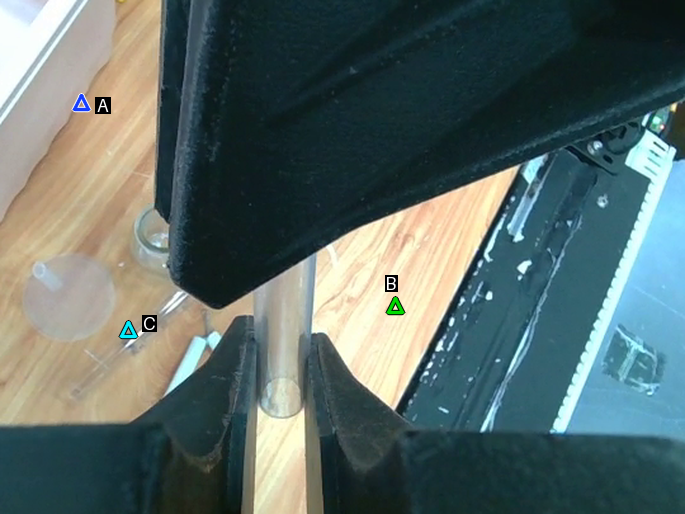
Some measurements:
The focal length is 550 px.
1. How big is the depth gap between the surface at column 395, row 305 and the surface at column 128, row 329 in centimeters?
6.7cm
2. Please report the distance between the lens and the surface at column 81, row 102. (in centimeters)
41.2cm
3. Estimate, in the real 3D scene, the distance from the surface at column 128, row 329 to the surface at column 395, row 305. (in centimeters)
20.9cm
